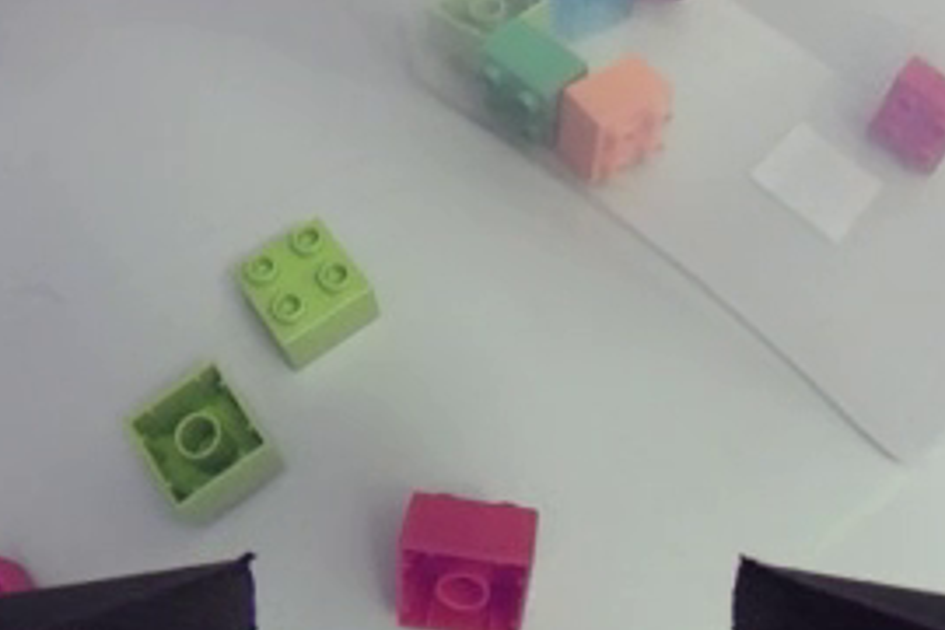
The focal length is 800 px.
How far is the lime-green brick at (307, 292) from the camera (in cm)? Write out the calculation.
True size: about 3.7 cm
Edge pixels: (273, 240), (341, 342)
Size in the image = sqrt((341 - 273)^2 + (342 - 240)^2) = 123 px
Distance from the camera = focal length * true size / size in the image = 800 * 3.7 / 123 = 24.1 cm
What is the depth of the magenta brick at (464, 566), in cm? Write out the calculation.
True size: about 3.2 cm
Edge pixels: (400, 557), (528, 576)
Size in the image = sqrt((528 - 400)^2 + (576 - 557)^2) = 129 px
Distance from the camera = focal length * true size / size in the image = 800 * 3.2 / 129 = 19.8 cm
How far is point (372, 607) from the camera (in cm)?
20.8
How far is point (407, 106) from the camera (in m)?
0.277
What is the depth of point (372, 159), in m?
0.267
